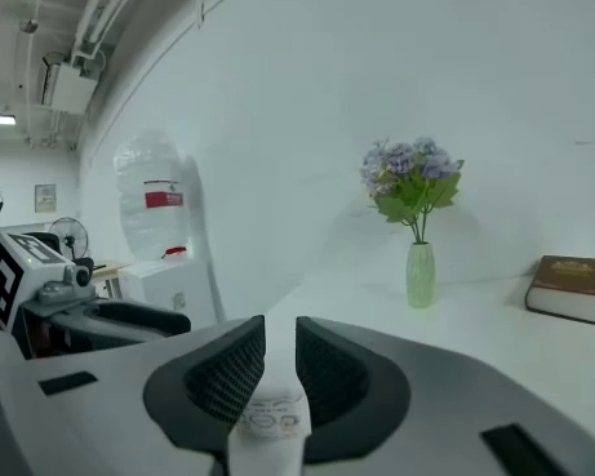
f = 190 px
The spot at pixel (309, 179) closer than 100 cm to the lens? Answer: yes
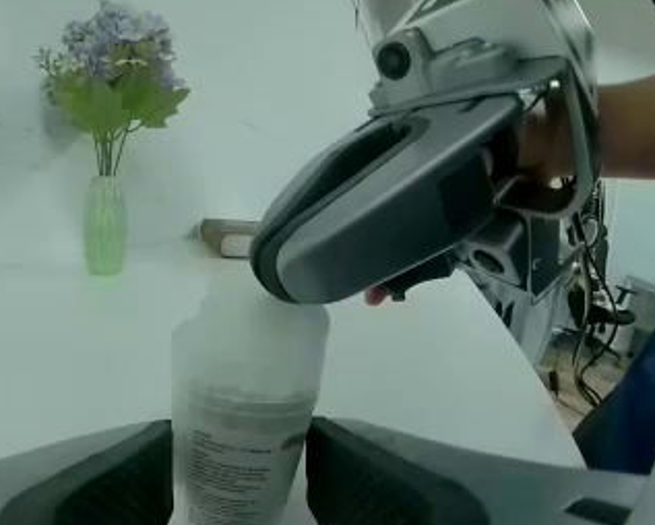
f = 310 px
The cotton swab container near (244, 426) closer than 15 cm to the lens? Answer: yes
